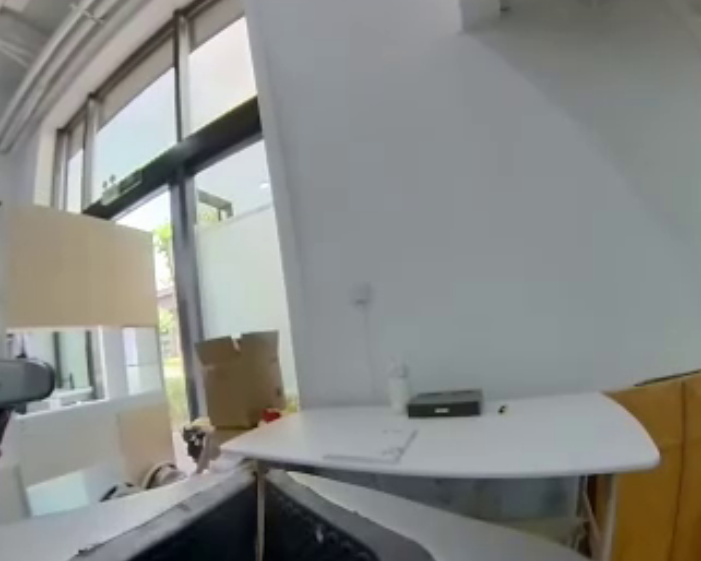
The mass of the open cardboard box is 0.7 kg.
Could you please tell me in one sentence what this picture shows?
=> It shows a bright indoor space with a white table against a pale wall, next to tall windows.
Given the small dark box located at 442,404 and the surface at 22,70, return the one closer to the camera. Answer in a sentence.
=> Comparing the small dark box located at 442,404 and the surface at 22,70, the smaller distance from the camera belongs to the small dark box located at 442,404.
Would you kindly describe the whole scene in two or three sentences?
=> The view is of a bright room with a large pale wall and tall, dark-framed windows on the left. A white table with a few items on it stands by the wall, and an open cardboard box sits near the windows. Dark, textured parts are visible at the bottom edge, and something orange-brown stands at the right.
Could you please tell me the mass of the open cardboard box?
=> The open cardboard box has a mass of 0.7 kg.
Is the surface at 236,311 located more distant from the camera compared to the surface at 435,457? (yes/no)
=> Yes.
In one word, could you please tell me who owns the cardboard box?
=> Unknown
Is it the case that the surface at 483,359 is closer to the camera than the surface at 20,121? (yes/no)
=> Yes.
